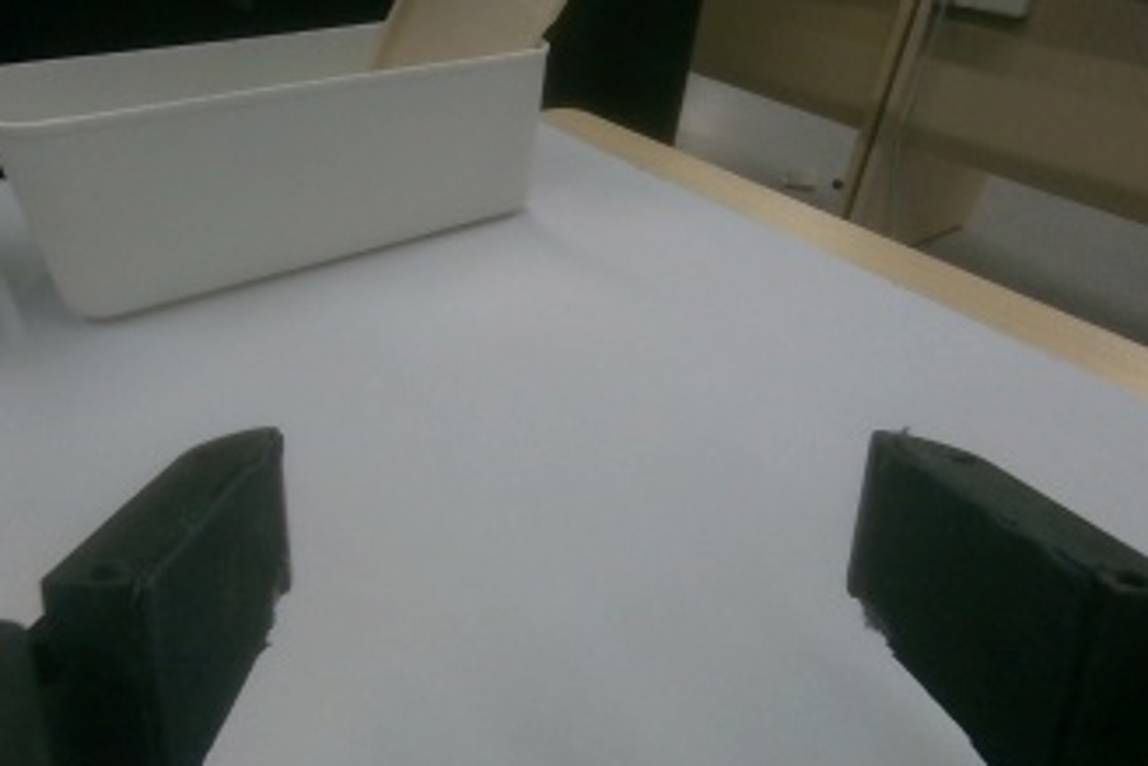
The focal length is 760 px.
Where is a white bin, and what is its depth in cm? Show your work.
Pixel: (215, 166)
Opposite edges: (18, 195), (532, 136)
Span in pixels = √((532 - 18)² + (195 - 136)²) = 517 px
True span ≈ 25.4 cm
Distance from the camera = focal length × true span / span in pixels = 760 × 25.4 / 517 = 37.3 cm
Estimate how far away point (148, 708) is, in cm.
6.5
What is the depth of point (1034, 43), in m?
1.394
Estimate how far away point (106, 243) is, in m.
0.333
